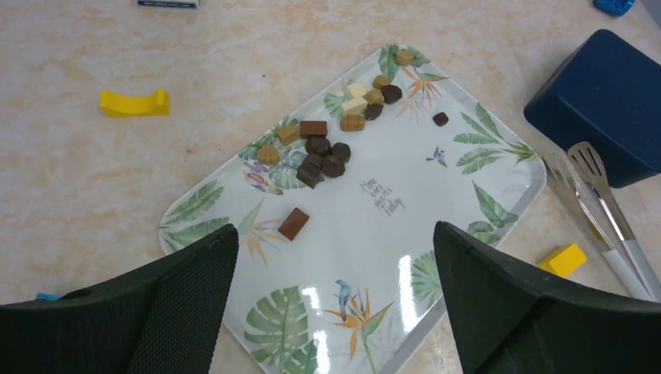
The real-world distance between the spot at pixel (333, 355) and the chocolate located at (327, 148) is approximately 24.2 cm.
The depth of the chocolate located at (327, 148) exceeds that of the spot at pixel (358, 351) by 6.2 cm.
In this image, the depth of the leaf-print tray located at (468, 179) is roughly 46.0 cm.
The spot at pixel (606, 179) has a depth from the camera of 45.9 cm.
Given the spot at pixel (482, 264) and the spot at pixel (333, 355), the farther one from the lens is the spot at pixel (333, 355).
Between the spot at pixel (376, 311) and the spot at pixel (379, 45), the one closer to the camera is the spot at pixel (376, 311).
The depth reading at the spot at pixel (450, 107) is 50.2 cm.
